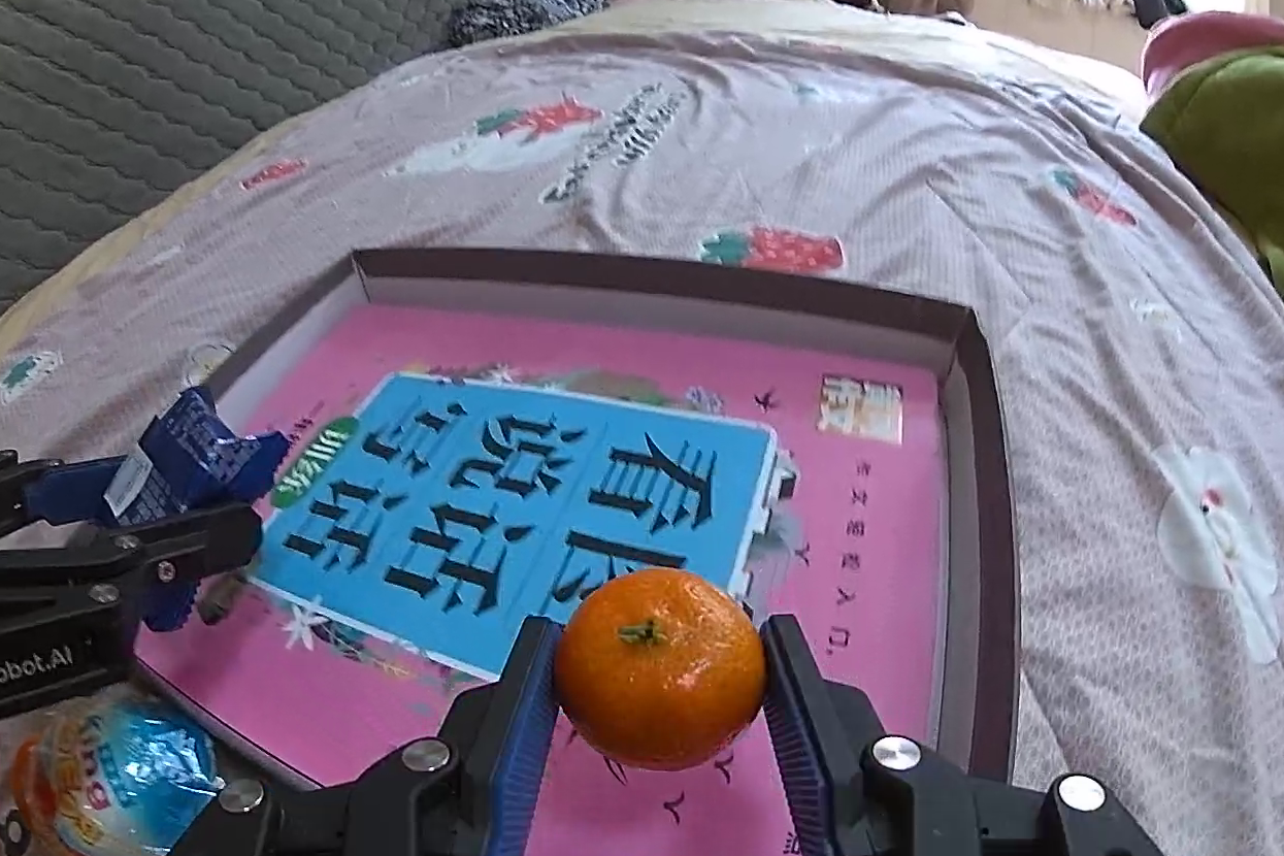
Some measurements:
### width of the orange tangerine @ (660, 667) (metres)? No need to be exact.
From the image, the width of the orange tangerine @ (660, 667) is estimated at 0.04 metres.

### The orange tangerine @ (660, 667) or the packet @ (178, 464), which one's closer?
In the depth comparison of the packet @ (178, 464) and the orange tangerine @ (660, 667), the closer one is the orange tangerine.

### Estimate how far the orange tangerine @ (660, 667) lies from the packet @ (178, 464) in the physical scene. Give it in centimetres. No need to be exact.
Between the packet @ (178, 464) and the orange tangerine @ (660, 667), the distance is 15 centimetres.

